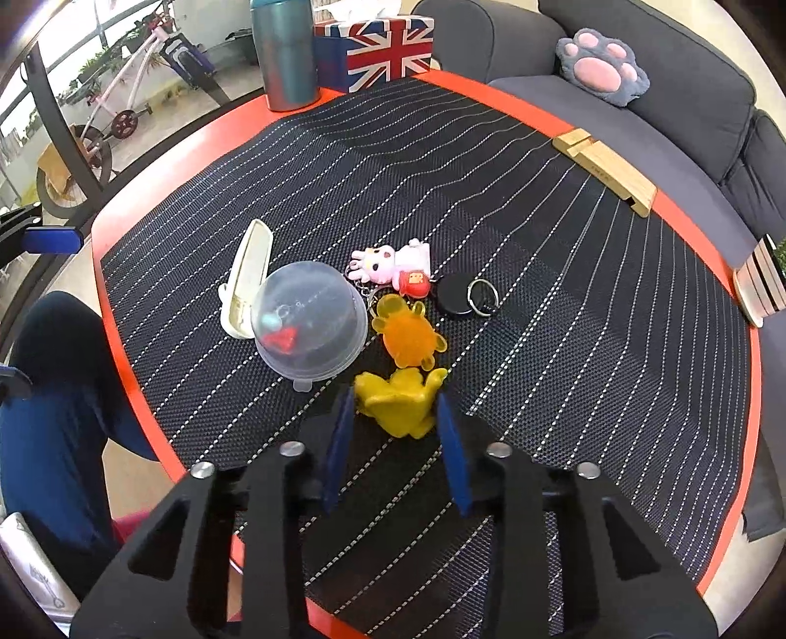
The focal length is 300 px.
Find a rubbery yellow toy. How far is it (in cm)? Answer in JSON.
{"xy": [399, 404], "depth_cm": 11.8}
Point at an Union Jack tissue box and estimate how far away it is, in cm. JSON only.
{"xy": [353, 61], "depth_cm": 25.8}
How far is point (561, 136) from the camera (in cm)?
24.8
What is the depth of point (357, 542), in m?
0.109
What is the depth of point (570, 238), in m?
0.194
